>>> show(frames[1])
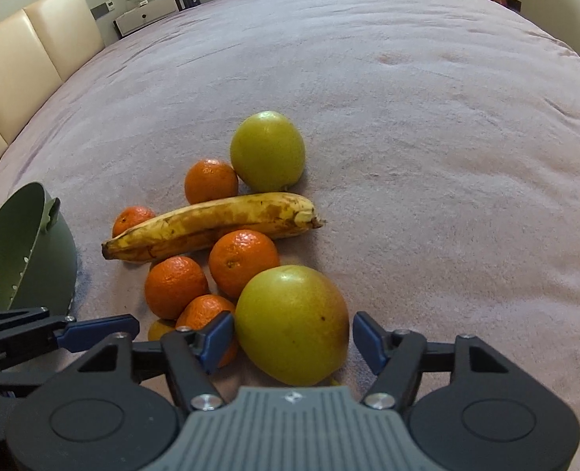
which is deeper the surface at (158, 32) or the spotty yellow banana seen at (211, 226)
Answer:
surface at (158, 32)
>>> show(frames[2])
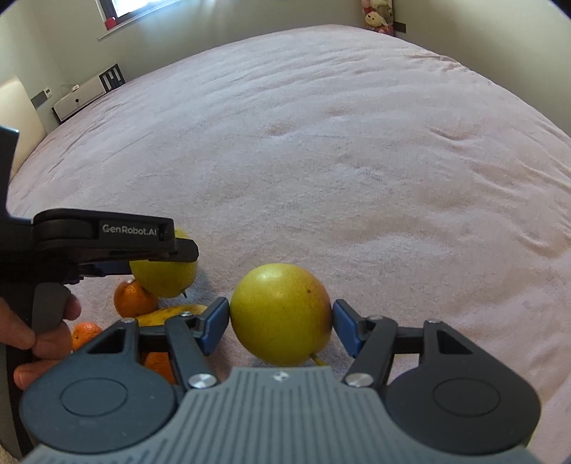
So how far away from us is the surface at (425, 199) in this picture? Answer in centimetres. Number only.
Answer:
26.1
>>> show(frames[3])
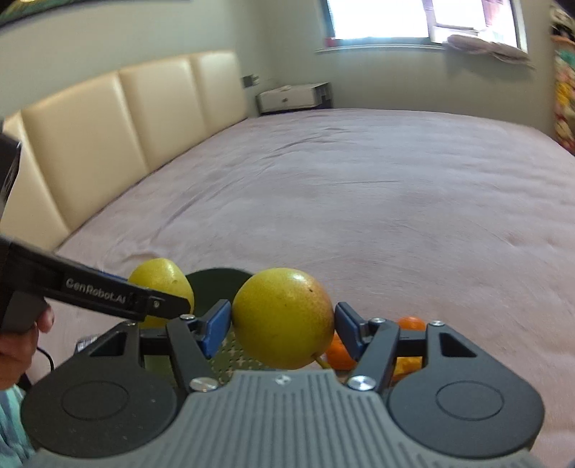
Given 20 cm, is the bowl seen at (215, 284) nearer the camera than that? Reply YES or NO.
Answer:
NO
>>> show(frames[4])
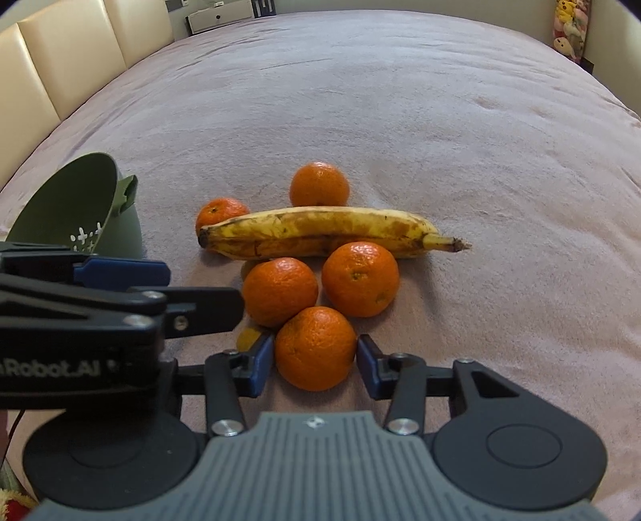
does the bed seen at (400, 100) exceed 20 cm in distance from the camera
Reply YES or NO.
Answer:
YES
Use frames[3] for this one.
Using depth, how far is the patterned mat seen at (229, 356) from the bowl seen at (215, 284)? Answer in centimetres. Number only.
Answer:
10.1
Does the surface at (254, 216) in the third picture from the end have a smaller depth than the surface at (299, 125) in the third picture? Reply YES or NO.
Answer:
YES
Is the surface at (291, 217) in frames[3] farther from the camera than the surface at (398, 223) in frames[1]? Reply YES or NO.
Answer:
YES
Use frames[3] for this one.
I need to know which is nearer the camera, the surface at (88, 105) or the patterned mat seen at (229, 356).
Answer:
patterned mat seen at (229, 356)
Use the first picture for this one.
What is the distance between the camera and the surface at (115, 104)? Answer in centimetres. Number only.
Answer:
49.7
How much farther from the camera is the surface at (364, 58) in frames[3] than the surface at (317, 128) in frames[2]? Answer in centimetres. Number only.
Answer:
136.0
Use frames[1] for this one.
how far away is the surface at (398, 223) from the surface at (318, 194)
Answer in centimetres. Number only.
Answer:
6.8
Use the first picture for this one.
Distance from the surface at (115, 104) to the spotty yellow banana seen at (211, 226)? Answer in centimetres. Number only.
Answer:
50.1
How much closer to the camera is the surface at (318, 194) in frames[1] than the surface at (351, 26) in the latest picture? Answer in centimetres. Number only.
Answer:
47.7
